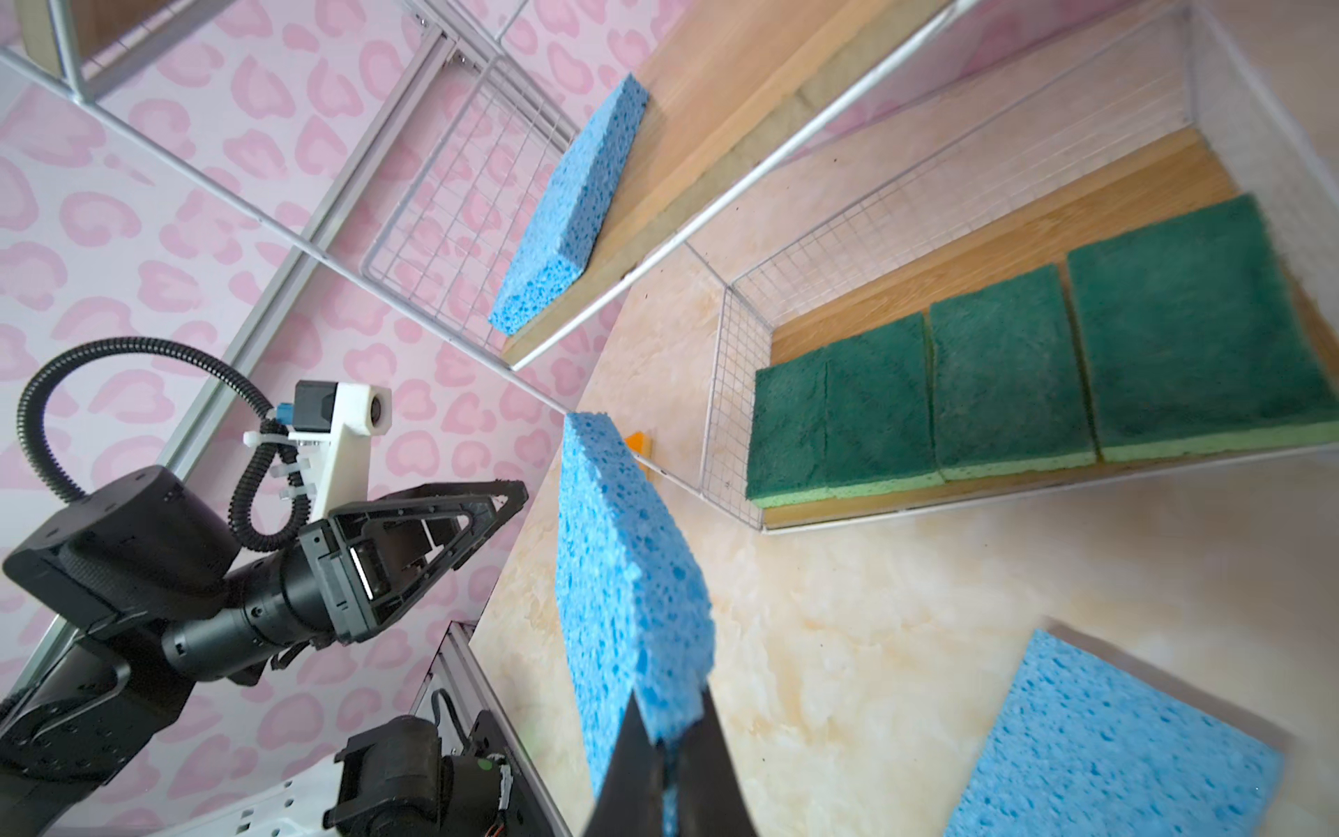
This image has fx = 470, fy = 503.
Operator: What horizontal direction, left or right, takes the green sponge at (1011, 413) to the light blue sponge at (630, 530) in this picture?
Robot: left
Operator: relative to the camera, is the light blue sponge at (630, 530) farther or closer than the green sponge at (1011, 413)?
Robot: closer
